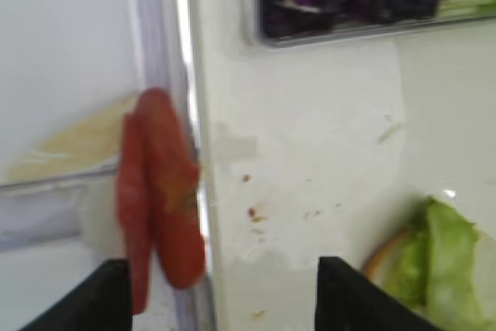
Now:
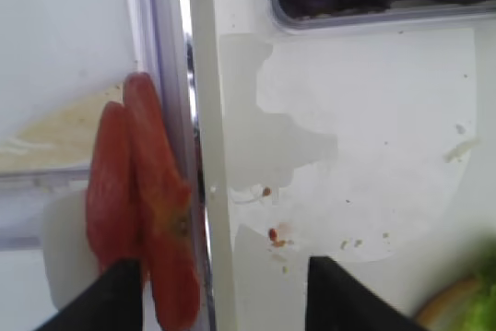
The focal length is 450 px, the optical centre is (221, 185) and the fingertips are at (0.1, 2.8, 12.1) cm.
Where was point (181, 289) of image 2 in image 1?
[193, 248]
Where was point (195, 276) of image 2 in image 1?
[202, 239]
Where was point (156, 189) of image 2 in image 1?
[171, 174]
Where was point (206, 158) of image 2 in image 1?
[202, 153]
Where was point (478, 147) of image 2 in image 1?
[402, 130]
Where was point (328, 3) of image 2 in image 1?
[291, 27]
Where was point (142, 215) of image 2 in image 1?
[154, 199]
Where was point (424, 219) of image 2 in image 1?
[366, 190]
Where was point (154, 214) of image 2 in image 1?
[166, 196]
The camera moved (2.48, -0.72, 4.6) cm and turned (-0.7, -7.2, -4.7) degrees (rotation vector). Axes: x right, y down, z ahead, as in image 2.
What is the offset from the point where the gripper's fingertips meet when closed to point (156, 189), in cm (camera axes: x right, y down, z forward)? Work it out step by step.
Match in image 1: (171, 174)
Lens distortion: small
Without the rotation = (171, 174) rotated by (0.7, 7.2, 4.7) degrees = (229, 167)
Parallax in x = 229 - 156 = 73 px
Pixels from centre = 229 - 221 = 8 px
Depth = (focal length * move right - pixels from centre * move ahead) / parallax = (450 * 2.48 - 8 * 4.6) / 73 = (1116 - 36.8) / 73 = 1079.2 / 73 = 14.8 cm
Right of the camera = (x - centre x) * depth / focal length = (156 - 221) * 14.8 / 450 = -2.1 cm
Down from the camera = (y - centre y) * depth / focal length = (189 - 185) * 14.8 / 450 = 0.1 cm
Offset = (right, down, depth) - fingertips = (-2.1, 0.1, 14.8) - (0.1, 2.8, 12.1) = (-2.2, -2.7, 2.7) cm
Would closing now pinch that exact spot? no
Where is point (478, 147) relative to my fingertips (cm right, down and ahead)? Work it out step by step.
Match in image 1: (402, 130)
Lens distortion: small
Without the rotation = (402, 130) rotated by (0.7, 7.2, 4.7) degrees = (476, 139)
Parallax in y = 139 - 147 = -8 px, too small to triangulate
Estimated depth ~ 18.8 cm
Right of the camera = (x - centre x) * depth / focal length = (478 - 221) * 18.8 / 450 = 10.7 cm
Down from the camera = (y - centre y) * depth / focal length = (147 - 185) * 18.8 / 450 = -1.6 cm
Offset = (right, down, depth) - fingertips = (10.7, -1.6, 18.8) - (0.1, 2.8, 12.1) = (10.6, -4.4, 6.7) cm
Would closing now pinch that exact spot? no
